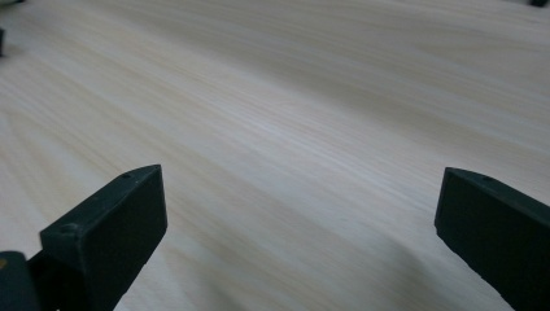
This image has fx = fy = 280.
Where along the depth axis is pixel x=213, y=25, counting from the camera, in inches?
It's about 8.2 inches away.
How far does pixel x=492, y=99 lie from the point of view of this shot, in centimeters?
Pixel x=492, y=99 sits about 14.5 centimeters away.
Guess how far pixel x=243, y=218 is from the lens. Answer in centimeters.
Looks like 11.9 centimeters.
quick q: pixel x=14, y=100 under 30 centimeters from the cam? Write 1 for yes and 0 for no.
1
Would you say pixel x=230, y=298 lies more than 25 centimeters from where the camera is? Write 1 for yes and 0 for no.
0
